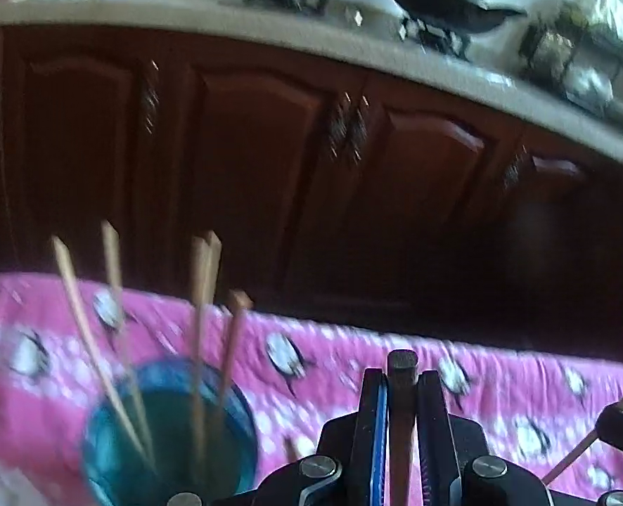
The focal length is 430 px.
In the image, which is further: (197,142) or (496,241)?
(496,241)

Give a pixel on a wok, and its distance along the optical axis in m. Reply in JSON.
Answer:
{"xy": [446, 1], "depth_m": 0.869}

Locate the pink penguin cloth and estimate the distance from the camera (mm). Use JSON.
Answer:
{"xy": [531, 405], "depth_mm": 463}

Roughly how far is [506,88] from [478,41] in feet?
2.018

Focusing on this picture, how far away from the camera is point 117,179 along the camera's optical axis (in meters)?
0.907

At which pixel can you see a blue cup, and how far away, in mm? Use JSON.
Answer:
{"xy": [168, 458], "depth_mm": 287}

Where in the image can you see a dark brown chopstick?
(400, 489)

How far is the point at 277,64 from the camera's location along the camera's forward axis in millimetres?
795

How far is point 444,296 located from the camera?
1220 millimetres

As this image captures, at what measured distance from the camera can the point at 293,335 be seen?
1.464 feet

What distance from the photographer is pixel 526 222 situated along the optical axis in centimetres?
107.4

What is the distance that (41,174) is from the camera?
0.867m

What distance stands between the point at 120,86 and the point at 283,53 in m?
0.337

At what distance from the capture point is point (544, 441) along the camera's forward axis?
17.44 inches

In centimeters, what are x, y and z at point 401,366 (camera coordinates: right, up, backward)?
(2.4, -3.0, -11.1)

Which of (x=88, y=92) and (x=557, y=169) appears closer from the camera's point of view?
(x=88, y=92)

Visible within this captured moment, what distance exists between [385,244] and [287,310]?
33.4 centimetres

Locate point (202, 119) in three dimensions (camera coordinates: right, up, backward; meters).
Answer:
(-0.233, 0.274, -0.848)

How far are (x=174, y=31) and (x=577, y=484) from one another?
3.210 feet

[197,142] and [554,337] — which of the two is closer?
[197,142]

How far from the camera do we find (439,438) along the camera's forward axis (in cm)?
8.1
